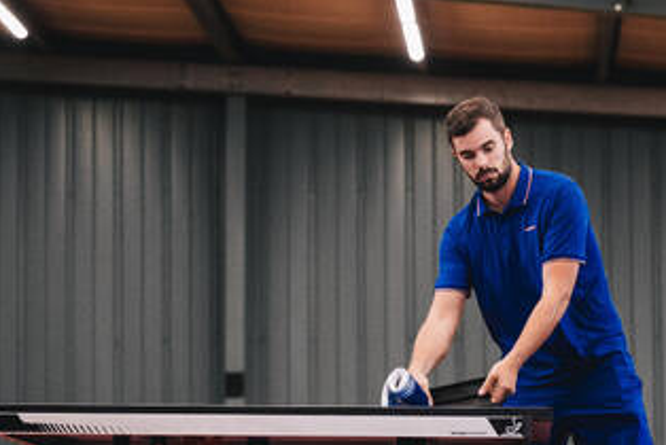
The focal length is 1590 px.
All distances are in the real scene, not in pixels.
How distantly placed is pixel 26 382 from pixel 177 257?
1.74 metres

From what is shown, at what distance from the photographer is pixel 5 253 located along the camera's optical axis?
14.5 metres

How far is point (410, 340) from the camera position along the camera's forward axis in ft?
47.8

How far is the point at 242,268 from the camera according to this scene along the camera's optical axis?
46.8 feet

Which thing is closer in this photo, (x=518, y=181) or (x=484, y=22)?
(x=518, y=181)

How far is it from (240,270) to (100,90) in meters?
2.12

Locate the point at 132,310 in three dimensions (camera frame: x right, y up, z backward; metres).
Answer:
(-1.80, -0.80, -14.43)

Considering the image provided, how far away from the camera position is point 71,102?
14.8 meters

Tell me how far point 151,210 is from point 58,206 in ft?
2.74

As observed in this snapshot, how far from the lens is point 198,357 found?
47.1ft

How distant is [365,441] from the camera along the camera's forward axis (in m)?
4.58

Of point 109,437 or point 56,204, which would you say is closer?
point 109,437

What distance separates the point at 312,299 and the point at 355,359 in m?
0.67

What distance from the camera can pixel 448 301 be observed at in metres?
5.01

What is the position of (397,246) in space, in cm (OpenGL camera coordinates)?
(59, -22, -1459)

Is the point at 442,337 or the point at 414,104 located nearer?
the point at 442,337

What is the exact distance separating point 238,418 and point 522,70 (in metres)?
10.8

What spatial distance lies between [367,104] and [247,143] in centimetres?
116

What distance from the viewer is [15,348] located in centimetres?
1434

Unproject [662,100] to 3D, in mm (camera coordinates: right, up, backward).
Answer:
(3016, 1116, -14531)

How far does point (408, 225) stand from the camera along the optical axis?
576 inches
